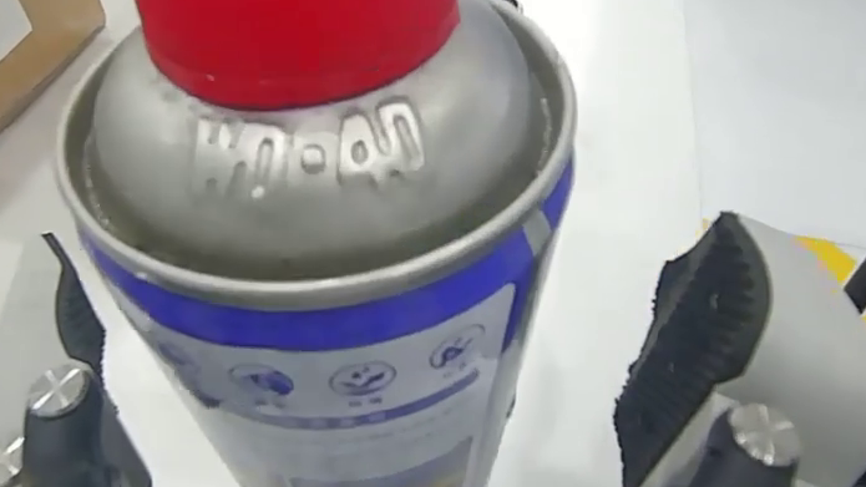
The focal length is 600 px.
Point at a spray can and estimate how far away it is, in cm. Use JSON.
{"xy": [318, 177], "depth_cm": 6.0}
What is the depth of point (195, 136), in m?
0.063
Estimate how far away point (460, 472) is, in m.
0.099
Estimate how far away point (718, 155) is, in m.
1.232
